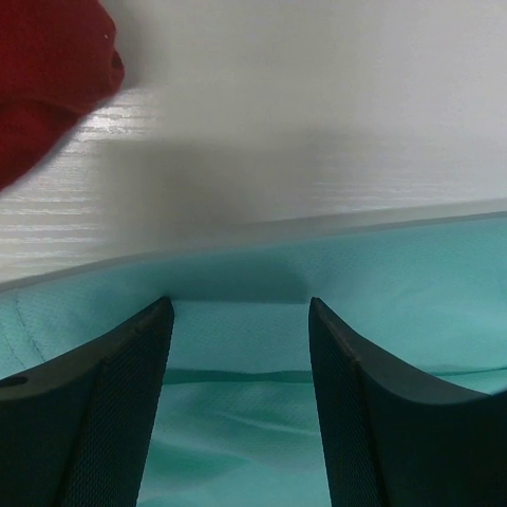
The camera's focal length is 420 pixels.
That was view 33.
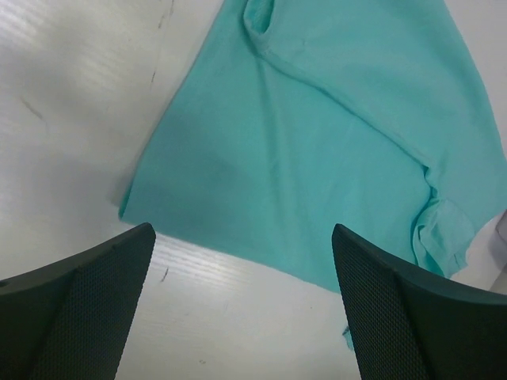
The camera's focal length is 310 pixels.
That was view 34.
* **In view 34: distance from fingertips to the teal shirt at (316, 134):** 15.5 cm.
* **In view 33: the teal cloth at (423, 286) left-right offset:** 7.4 cm right.
